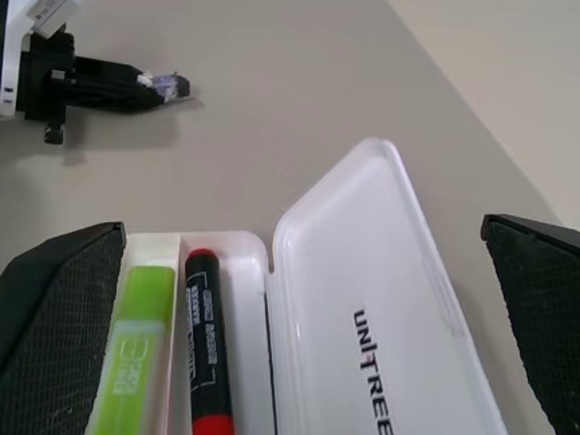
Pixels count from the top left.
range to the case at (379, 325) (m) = 0.21
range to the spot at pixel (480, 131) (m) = 0.41
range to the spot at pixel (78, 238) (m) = 0.09
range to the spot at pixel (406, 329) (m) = 0.20
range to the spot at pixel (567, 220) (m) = 0.34
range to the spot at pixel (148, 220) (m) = 0.33
